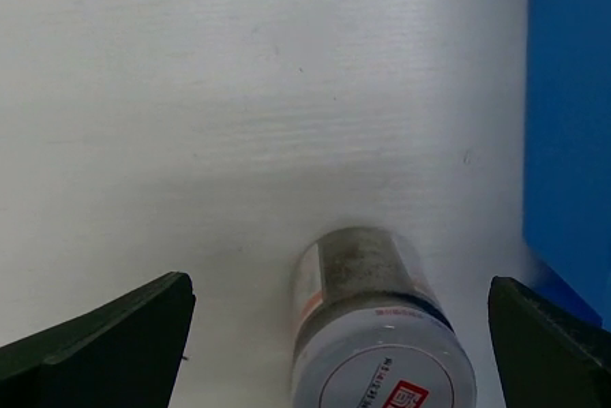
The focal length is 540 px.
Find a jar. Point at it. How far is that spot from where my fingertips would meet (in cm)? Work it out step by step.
Where the fingertips would meet: pixel (337, 288), depth ≈ 14.9 cm
Jar: pixel (383, 380), depth ≈ 17.1 cm
Ahead = object depth - fingertip depth = 17.1 - 14.9 = 2.2 cm
Right of the fingertips ≈ 1.4 cm
Down from the fingertips ≈ 3.2 cm
Distance = √(ahead² + right² + down²) = √(2.2² + 1.4² + 3.2²) = 4.1 cm
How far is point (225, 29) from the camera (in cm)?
22.0
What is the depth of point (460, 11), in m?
0.227
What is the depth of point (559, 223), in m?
0.213
